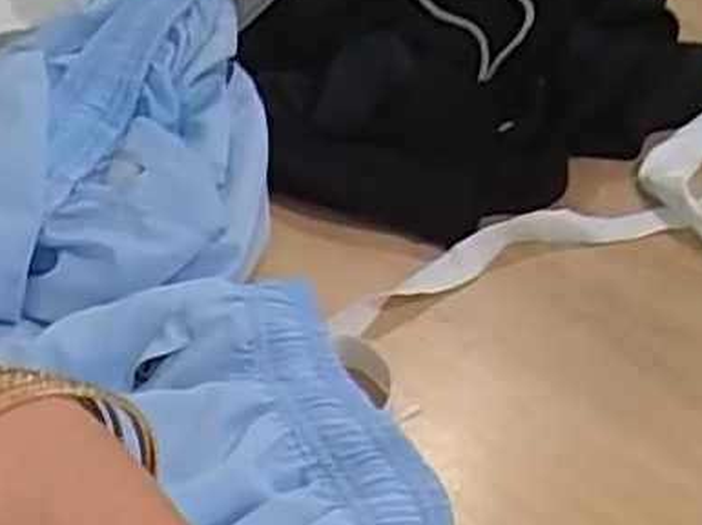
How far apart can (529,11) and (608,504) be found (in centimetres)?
39.6

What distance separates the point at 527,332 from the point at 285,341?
0.495 ft

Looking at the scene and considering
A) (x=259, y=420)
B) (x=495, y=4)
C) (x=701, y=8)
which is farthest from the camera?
(x=701, y=8)

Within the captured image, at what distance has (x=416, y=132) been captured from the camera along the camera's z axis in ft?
2.149

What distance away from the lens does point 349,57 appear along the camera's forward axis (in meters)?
0.695

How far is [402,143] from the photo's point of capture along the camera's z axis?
656mm

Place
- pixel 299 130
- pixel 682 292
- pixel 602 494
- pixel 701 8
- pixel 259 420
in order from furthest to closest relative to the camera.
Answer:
1. pixel 701 8
2. pixel 299 130
3. pixel 682 292
4. pixel 602 494
5. pixel 259 420

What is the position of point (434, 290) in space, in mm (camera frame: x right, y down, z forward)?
(47, 16, 579)

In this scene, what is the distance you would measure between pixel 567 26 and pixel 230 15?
0.236 m

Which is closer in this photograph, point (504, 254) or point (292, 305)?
point (292, 305)

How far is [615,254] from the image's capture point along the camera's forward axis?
24.57 inches

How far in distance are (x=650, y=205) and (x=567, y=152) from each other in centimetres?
6.3

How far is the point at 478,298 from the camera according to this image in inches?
22.80

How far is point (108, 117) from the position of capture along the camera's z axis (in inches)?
24.12

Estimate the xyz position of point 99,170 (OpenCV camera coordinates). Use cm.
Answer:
(-13.8, -5.0, 57.0)

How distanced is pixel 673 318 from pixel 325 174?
0.749 feet

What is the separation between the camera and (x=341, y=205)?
0.652 meters

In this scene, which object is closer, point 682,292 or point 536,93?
point 682,292

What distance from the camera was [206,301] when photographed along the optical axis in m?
0.468

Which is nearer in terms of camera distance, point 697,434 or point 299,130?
point 697,434

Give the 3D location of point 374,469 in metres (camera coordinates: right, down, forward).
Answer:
(0.009, 0.082, 0.401)

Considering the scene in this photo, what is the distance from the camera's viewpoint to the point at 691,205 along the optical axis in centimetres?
64.8

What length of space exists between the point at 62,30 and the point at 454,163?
0.256 meters
